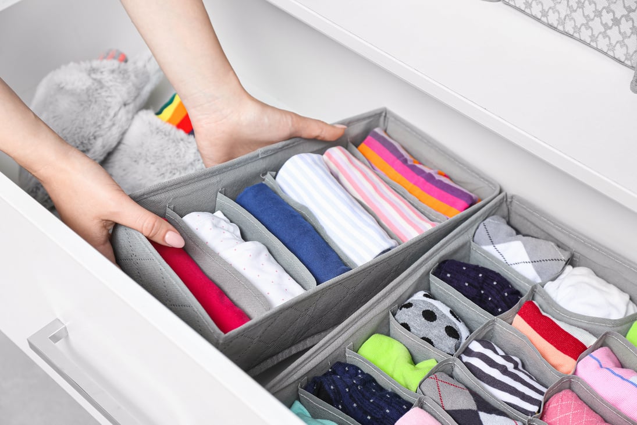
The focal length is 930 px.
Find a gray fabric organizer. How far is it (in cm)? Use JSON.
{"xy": [312, 303], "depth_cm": 79.4}
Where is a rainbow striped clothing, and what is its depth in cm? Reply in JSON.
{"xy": [415, 175], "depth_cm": 96.0}
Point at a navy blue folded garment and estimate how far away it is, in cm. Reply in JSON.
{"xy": [292, 231], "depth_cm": 87.1}
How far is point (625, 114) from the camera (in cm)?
80.9
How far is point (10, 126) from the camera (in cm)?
82.8
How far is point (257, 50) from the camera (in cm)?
117.1
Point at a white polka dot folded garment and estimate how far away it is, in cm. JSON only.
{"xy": [245, 255], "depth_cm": 83.9}
